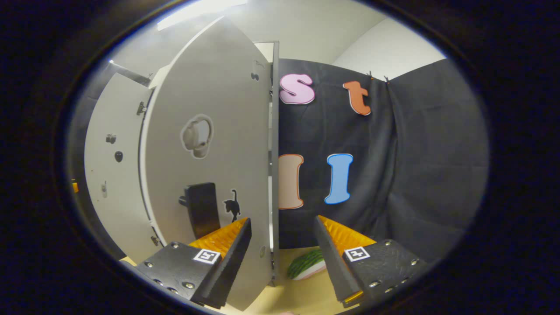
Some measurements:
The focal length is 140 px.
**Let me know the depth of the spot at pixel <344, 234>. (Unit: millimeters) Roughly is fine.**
95mm.

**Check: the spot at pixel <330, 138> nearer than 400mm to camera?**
No.

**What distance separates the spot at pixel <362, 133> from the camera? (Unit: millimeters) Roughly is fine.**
742mm.

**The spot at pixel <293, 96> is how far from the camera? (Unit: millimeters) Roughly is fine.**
697mm.

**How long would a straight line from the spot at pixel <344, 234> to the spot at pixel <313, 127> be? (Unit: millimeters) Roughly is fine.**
692mm.

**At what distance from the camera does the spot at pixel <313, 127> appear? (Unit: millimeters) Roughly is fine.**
719mm.

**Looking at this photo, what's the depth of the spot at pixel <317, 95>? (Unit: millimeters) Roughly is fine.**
707mm.

